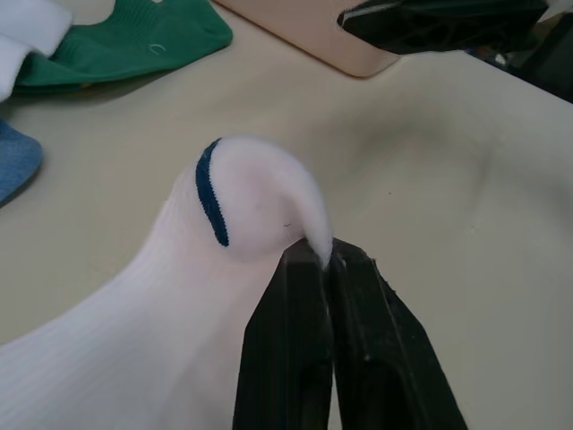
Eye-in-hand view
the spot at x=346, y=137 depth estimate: 26.0 centimetres.
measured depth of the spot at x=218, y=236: 10.0 centimetres.
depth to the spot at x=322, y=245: 8.2 centimetres.
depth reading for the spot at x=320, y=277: 7.1 centimetres.
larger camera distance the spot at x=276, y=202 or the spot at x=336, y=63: The spot at x=336, y=63.
